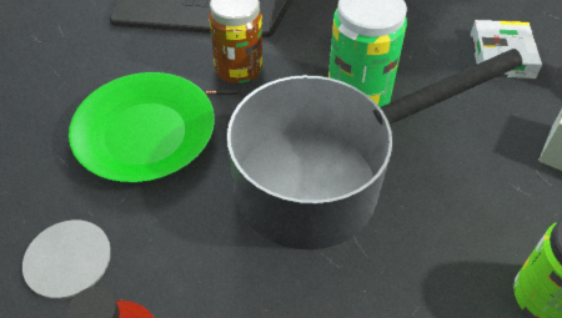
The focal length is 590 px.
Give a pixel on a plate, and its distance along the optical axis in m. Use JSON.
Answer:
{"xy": [141, 126], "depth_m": 0.737}

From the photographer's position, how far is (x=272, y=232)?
24.71 inches

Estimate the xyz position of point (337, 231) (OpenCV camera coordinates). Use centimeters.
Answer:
(5.8, 7.4, 61.8)

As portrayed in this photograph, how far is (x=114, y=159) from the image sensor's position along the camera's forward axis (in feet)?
2.312

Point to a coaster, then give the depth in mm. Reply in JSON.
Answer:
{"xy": [66, 260], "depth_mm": 625}

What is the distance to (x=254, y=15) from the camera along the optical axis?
70.9 centimetres

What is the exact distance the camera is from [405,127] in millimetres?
744

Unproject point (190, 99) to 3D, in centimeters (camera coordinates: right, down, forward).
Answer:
(-11.6, -7.7, 75.1)

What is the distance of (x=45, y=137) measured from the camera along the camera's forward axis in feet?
2.395

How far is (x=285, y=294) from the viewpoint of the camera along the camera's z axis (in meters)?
0.609

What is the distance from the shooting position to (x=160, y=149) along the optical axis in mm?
715

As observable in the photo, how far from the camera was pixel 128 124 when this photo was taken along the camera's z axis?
739 mm
